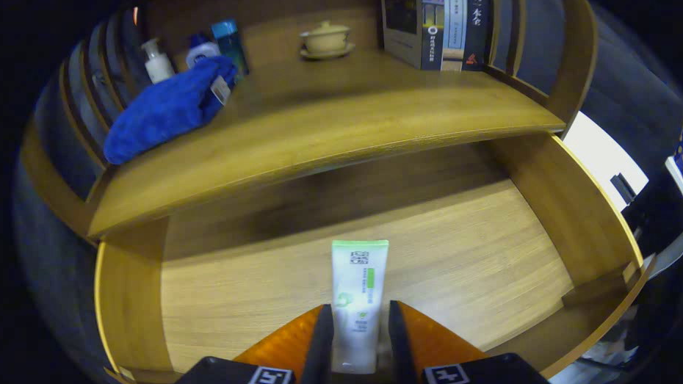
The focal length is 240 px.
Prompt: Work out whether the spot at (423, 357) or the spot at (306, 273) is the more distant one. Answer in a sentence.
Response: It would be the spot at (306, 273).

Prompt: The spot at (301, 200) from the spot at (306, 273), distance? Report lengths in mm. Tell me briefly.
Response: Roughly 104 mm.

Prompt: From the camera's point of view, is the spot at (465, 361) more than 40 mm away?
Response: yes

